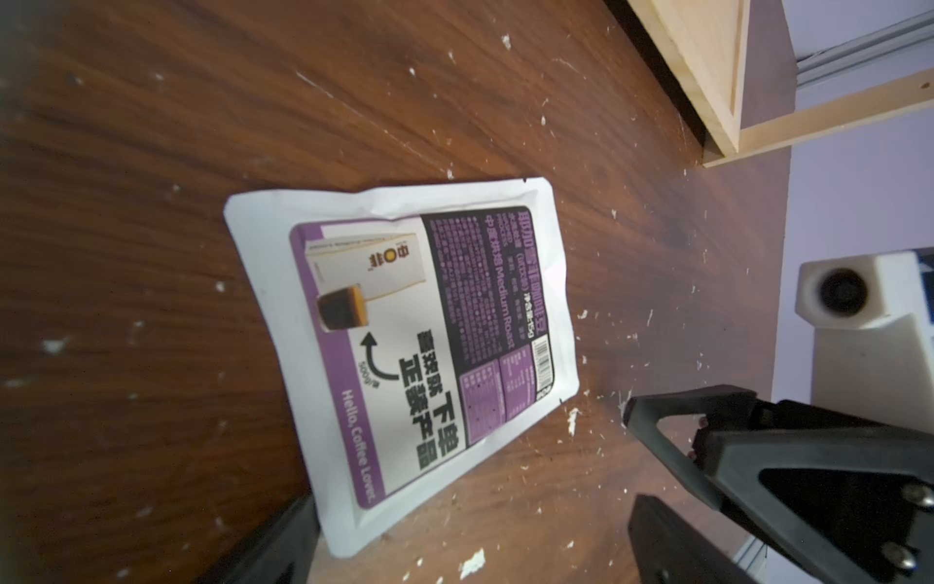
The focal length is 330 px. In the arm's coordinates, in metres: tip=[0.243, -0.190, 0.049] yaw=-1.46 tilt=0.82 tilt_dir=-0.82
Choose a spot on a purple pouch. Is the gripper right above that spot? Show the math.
Purple pouch: pixel (404, 349)
Spot straight below the gripper: (430, 472)
Offset right in the picture: about -0.010 m
Offset up in the picture: about 0.039 m
Picture right, in the arm's axes = (cos(yaw), sin(yaw)) = (cos(-1.46), sin(-1.46)) = (0.111, -0.994)
Picture up, in the arm's axes = (-sin(yaw), cos(yaw)) = (0.994, 0.111)
Move = offset right * picture right + offset up * picture up = -0.010 * (0.111, -0.994) + 0.039 * (0.994, 0.111) = (0.038, 0.014) m
Target = tip + move = (0.243, -0.190) + (0.038, 0.014) = (0.281, -0.176) m
Distance to move = sqrt(0.038^2 + 0.014^2) = 0.040 m
Lined up (within 0.02 m)? 0.040 >= 0.02, so no
